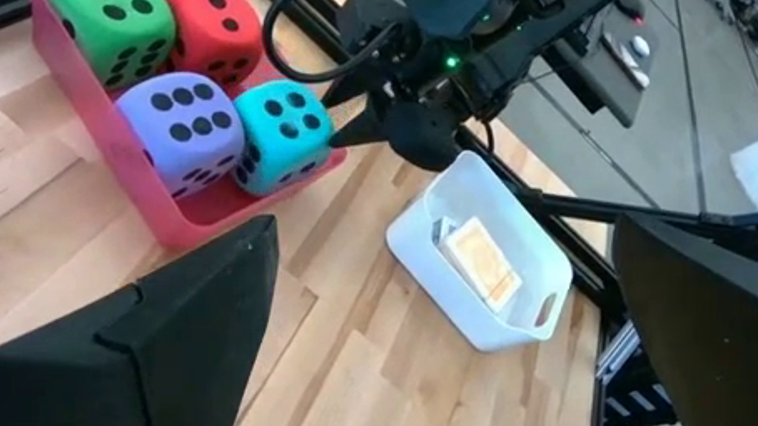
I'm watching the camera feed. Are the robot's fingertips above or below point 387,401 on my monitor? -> In the photo, the robot's fingertips are above point 387,401.
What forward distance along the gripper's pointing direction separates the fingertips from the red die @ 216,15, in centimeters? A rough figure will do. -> Roughly 41cm.
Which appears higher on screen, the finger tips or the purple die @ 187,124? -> In the picture, the purple die @ 187,124 appears higher than the finger tips.
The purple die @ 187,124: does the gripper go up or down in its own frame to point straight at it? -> In the tool frame, pointing straight at the purple die @ 187,124 requires the gripper to move down.
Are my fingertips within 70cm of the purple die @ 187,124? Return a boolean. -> true
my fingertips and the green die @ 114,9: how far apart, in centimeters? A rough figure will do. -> The fingertips are 43cm from the green die @ 114,9.
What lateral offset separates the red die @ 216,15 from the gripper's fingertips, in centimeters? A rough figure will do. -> 18cm left, roughly.
